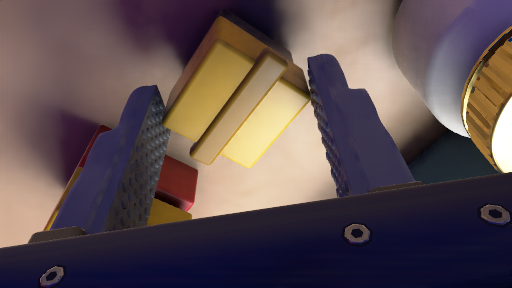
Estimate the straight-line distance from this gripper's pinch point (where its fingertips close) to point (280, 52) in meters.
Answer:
0.025

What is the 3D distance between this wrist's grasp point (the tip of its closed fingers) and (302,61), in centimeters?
3.9

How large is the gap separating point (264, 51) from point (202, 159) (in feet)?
0.159

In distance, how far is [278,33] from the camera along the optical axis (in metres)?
0.163

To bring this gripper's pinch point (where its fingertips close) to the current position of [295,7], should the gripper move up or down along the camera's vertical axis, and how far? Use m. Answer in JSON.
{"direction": "up", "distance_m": 0.036}

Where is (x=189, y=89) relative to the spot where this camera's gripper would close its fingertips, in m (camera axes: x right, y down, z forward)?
(-0.015, 0.002, -0.021)

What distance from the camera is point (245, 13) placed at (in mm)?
158

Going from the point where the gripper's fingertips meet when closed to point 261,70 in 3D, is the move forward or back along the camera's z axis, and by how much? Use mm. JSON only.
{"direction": "back", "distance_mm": 26}

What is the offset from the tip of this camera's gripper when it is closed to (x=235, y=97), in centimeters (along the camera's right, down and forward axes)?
(0.1, 0.4, -2.0)

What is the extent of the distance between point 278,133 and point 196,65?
0.128 ft

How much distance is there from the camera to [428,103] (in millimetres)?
138

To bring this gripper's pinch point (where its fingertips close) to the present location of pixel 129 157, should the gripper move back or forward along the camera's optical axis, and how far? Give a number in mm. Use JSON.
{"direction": "back", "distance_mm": 40}

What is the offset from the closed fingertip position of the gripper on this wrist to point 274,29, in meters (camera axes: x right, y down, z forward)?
(0.016, -0.028, 0.011)

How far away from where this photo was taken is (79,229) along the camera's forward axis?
0.086 metres

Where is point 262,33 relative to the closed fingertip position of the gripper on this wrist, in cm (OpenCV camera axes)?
(1.1, -2.6, 0.9)

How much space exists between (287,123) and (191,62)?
42 mm

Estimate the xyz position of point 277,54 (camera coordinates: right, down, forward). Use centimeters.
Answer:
(0.7, -2.9, 12.4)

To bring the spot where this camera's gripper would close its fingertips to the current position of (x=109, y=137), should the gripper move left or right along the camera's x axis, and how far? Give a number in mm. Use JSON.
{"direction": "left", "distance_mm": 38}

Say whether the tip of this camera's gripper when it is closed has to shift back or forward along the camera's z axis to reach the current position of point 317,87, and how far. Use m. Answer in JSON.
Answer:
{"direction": "back", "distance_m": 0.027}

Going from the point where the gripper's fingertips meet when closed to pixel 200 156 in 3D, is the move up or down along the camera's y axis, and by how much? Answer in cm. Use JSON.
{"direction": "down", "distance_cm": 2.5}
